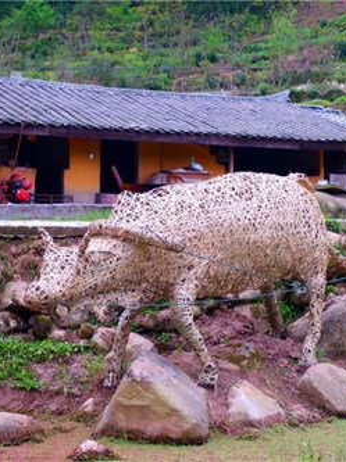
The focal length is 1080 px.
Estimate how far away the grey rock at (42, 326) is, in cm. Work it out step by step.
Endpoints: (40, 313), (40, 339)
True size ~ 27.4 cm
Apparent size = 339 - 313 = 26 px
Depth = focal length * true size / apparent size = 1080 * 27.4 / 26 = 1138.2 cm
